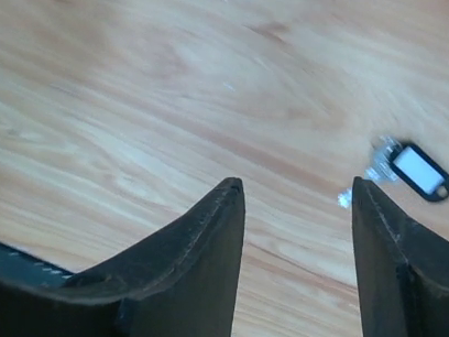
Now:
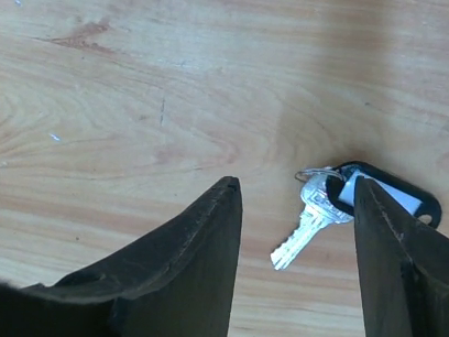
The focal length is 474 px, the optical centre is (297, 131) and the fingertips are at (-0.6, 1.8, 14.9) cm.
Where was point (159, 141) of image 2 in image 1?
[293, 103]
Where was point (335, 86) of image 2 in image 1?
[408, 95]
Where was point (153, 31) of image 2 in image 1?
[313, 37]
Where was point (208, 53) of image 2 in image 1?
[340, 57]
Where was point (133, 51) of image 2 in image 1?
[297, 45]
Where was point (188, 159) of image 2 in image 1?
[307, 119]
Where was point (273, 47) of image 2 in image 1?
[379, 64]
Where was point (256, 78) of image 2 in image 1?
[364, 79]
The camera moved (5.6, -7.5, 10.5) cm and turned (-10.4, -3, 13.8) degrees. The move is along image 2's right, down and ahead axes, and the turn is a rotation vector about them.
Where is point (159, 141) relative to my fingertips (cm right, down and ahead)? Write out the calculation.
Match in image 1: (293, 103)
Lens distortion: small
Without the rotation = (293, 103) rotated by (10.4, 3, -13.8) degrees = (301, 14)
Shift in x = 301 - 159 = 142 px
Pixels from centre = 301 - 297 = 4 px
Depth = (focal length × move right - pixels from centre × move ahead) / shift = (474 × 5.6 - 4 × 10.5) / 142 = (2654.4 - 42) / 142 = 2612.4 / 142 = 18.4 cm
Right of the camera = (x - centre x) × depth / focal length = (159 - 297) × 18.4 / 474 = -5.4 cm
Down from the camera = (y - centre y) × depth / focal length = (141 - 131) × 18.4 / 474 = 0.4 cm
From the fingertips = (right, down, depth) - fingertips = (-5.4, 0.4, 18.4) - (-0.6, 1.8, 14.9) = (-4.8, -1.4, 3.5) cm
Between the fingers? no
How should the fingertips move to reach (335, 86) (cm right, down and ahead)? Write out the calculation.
Match in image 1: (408, 95)
Lens distortion: small
Without the rotation = (408, 95) rotated by (10.4, 3, -13.8) degrees = (416, -24)
Shift in y = -24 - 86 = -110 px
Pixels from centre = -24 - 131 = -155 px
Depth = (focal length × move down - pixels from centre × move ahead) / shift = (474 × (-7.5) - (-155) × 10.5) / (-110) = (-3555 - (-1627.5)) / (-110) = -1927.5 / (-110) = 17.5 cm
Right of the camera = (x - centre x) × depth / focal length = (335 - 297) × 17.5 / 474 = 1.4 cm
Down from the camera = (y - centre y) × depth / focal length = (86 - 131) × 17.5 / 474 = -1.7 cm
From the fingertips = (right, down, depth) - fingertips = (1.4, -1.7, 17.5) - (-0.6, 1.8, 14.9) = (2.0, -3.5, 2.6) cm
Between the fingers? no
